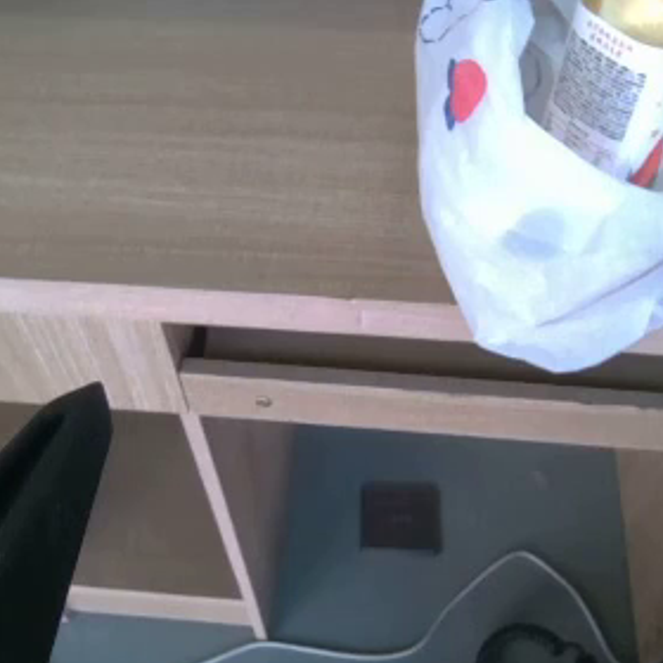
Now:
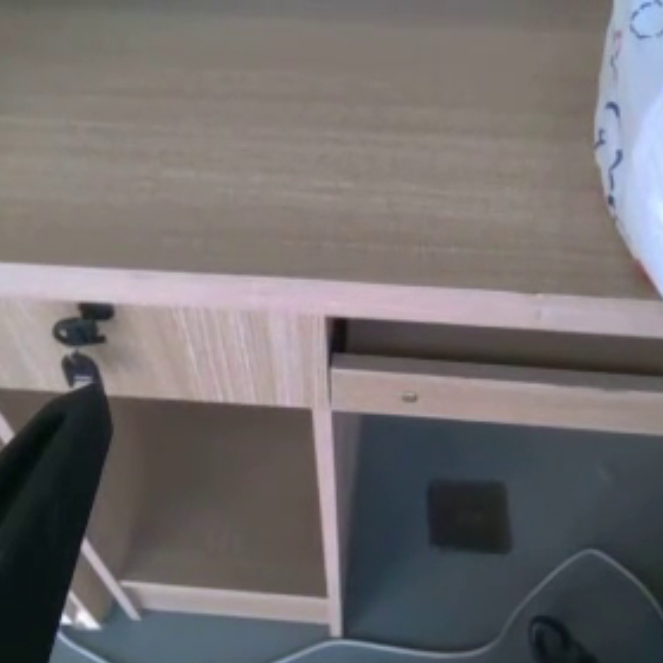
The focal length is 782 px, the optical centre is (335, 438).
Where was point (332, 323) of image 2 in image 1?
[172, 328]
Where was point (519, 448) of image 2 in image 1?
[453, 450]
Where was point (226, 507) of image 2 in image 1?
[147, 509]
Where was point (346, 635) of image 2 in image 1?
[271, 637]
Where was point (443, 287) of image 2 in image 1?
[259, 292]
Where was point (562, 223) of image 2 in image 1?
[390, 228]
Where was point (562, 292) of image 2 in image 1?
[378, 297]
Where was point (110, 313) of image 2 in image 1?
out of view
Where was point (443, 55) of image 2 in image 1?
[301, 59]
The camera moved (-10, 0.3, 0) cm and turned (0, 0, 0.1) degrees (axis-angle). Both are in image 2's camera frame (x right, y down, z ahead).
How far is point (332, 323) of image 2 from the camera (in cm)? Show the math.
Match in image 1: (172, 328)
Lens distortion: small
Corrected for the turn = (172, 328) rotated by (0, 0, -0.1) degrees = (172, 328)
Disparity in x = 172 - 332 = -160 px
Pixels from centre = 172 - 335 = -163 px
Depth = (focal length * move right - pixels from centre * move ahead) / disparity = (782 * (-10) - (-163) * 0) / (-160) = (-7820 - 0) / (-160) = -7820 / (-160) = 48.9 cm
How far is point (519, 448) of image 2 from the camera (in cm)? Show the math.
Match in image 1: (453, 450)
Lens distortion: small
Corrected for the turn = (453, 450) rotated by (0, 0, -0.1) degrees = (453, 450)
Disparity in x = 453 - 519 = -66 px
Pixels from centre = 453 - 335 = 118 px
Depth = (focal length * move right - pixels from centre * move ahead) / disparity = (782 * (-10) - 118 * 0) / (-66) = (-7820 - 0) / (-66) = -7820 / (-66) = 118.5 cm
